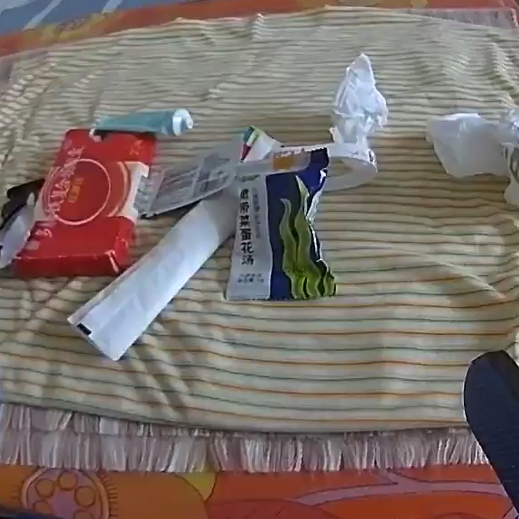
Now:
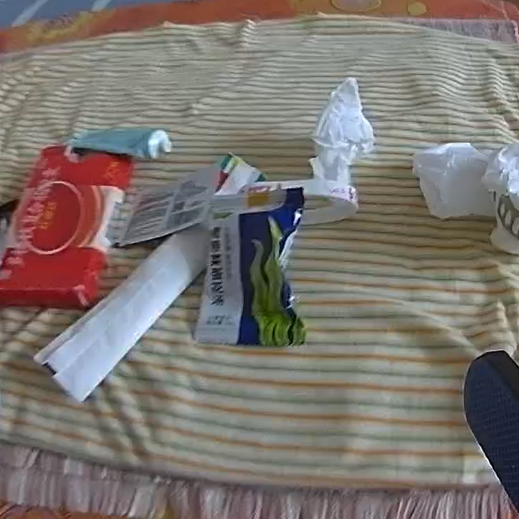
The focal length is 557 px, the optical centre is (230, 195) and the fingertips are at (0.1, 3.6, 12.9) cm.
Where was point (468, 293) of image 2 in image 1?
[487, 246]
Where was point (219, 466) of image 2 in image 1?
[258, 415]
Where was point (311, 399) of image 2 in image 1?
[345, 347]
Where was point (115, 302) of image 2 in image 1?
[147, 266]
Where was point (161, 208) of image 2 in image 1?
[186, 180]
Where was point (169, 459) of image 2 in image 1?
[207, 411]
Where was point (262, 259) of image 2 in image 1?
[291, 216]
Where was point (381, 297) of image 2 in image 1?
[405, 251]
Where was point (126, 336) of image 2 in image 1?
[158, 297]
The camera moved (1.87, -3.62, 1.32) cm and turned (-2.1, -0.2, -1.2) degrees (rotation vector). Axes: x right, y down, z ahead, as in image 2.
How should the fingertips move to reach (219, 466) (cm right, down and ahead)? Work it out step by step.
Same point in image 1: (258, 415)
Lens distortion: too large to triangulate
Estimated depth ≈ 26.6 cm
Right of the camera ≈ -0.6 cm
Down from the camera ≈ 14.1 cm
Offset = (right, down, depth) - fingertips = (-0.6, 14.1, 26.6) - (0.1, 3.6, 12.9) = (-0.7, 10.5, 13.7) cm
Between the fingers? no
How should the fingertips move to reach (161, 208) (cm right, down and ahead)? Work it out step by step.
Same point in image 1: (186, 180)
Lens distortion: small
With the camera's turn undone = (186, 180) rotated by (2.1, 0.2, 1.2) degrees = (188, 159)
Parallax in y = 159 - 208 = -49 px
Pixels from centre = 159 - 195 = -36 px
Depth = (focal length · move down - pixels from centre · move ahead) / parallax = (557 · (-3.62) - (-36) · 1.32) / (-49) = (-2016.34 - (-47.52)) / (-49) = -1968.82 / (-49) = 40.2 cm
Right of the camera = (x - centre x) · depth / focal length = (161 - 230) · 40.2 / 557 = -5.0 cm
Down from the camera = (y - centre y) · depth / focal length = (208 - 195) · 40.2 / 557 = 0.9 cm
Offset = (right, down, depth) - fingertips = (-5.0, 0.9, 40.2) - (0.1, 3.6, 12.9) = (-5.1, -2.7, 27.3) cm
Between the fingers? no
